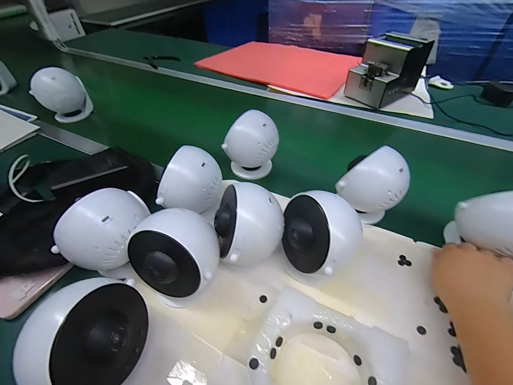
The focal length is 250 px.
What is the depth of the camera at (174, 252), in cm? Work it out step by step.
Edges: (145, 218), (208, 283)
Physical span ≈ 11.4 cm
Span in pixels = √((208 − 145)² + (283 − 218)²) = 91 px
Depth = focal length × physical span / span in pixels = 250 × 11.4 / 91 = 31.3 cm
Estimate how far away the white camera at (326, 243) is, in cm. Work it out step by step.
Edges: (316, 190), (316, 285)
Physical span ≈ 12.3 cm
Span in pixels = 285 − 190 = 95 px
Depth = focal length × physical span / span in pixels = 250 × 12.3 / 95 = 32.4 cm
